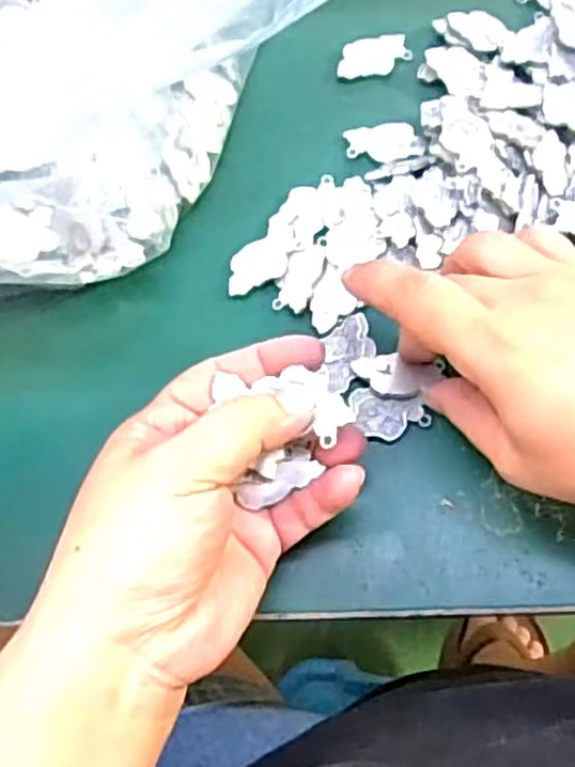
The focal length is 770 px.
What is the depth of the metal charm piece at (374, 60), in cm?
38.3
